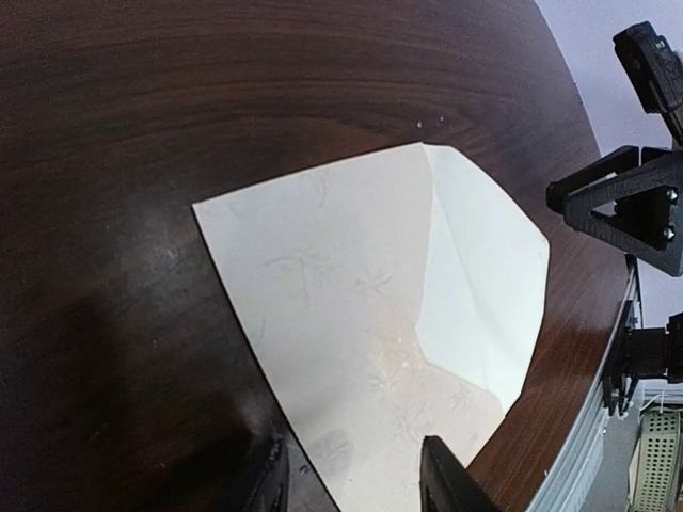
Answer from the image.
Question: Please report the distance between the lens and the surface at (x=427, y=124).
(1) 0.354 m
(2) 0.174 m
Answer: (2) 0.174 m

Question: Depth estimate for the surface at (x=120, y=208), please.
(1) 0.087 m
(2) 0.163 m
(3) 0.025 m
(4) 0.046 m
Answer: (1) 0.087 m

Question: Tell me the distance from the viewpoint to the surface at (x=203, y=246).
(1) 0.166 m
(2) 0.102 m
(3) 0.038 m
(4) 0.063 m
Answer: (2) 0.102 m

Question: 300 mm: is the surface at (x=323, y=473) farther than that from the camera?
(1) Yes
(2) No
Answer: (2) No

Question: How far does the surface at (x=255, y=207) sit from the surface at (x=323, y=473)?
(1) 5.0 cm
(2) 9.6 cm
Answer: (2) 9.6 cm

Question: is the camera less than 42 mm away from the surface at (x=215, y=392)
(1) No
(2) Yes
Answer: (1) No

